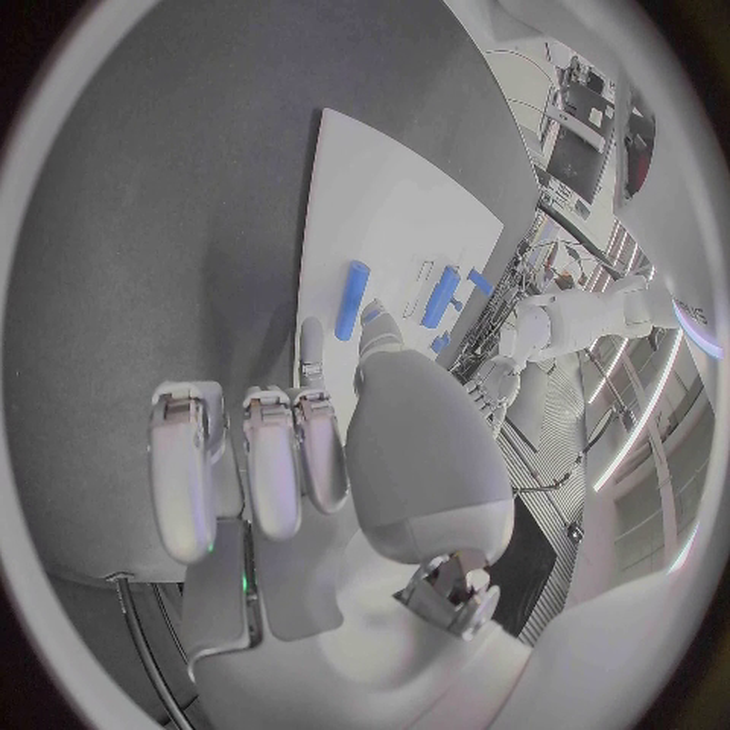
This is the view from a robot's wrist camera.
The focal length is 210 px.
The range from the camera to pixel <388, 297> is 19.2cm.
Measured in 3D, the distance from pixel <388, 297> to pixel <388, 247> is 4.6cm.
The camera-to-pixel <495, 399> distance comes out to 37.2cm.
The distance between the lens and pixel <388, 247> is 15.2cm.
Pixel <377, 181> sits 11.1cm from the camera.
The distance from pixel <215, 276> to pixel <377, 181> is 10.6cm.
